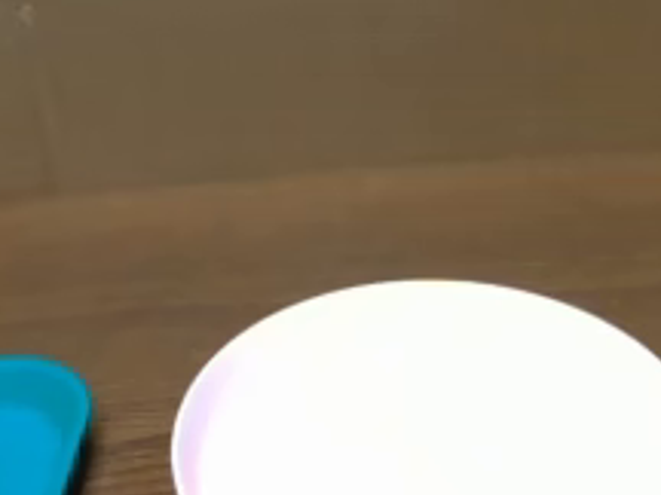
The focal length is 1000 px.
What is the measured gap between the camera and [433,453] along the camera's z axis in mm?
370

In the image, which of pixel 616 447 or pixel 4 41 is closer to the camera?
pixel 616 447

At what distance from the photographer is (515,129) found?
0.63 meters

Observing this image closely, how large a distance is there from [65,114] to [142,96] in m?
0.05

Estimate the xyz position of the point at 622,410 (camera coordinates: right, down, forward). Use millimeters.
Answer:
(105, 59, 363)

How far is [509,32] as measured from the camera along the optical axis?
0.60 metres

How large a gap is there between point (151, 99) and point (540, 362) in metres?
0.32

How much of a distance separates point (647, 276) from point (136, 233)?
28.1 cm

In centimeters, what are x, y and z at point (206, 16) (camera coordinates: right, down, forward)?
(-7.5, -13.9, 59.1)

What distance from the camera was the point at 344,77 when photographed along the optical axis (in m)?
0.61

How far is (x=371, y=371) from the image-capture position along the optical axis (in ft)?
1.33

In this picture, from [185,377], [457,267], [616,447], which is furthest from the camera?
[457,267]

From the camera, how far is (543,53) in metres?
0.60

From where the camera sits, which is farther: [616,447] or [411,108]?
[411,108]

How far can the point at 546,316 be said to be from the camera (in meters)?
0.40

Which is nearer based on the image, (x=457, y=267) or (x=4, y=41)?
(x=457, y=267)

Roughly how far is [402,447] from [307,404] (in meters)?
0.04

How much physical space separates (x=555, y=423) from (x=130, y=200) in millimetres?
334

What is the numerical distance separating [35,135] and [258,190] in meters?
0.15

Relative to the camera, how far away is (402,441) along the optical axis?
14.79 inches

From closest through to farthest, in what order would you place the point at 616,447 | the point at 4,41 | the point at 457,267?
the point at 616,447 → the point at 457,267 → the point at 4,41

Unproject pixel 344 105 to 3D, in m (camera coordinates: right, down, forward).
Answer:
(0.008, -0.089, 0.617)

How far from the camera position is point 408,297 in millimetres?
417
